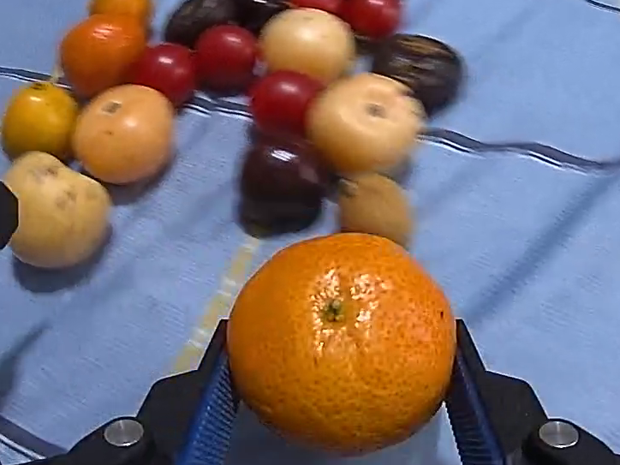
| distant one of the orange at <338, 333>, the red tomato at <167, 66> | red tomato |
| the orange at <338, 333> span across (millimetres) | 44 |
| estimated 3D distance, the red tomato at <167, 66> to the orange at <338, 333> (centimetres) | 16.6 |
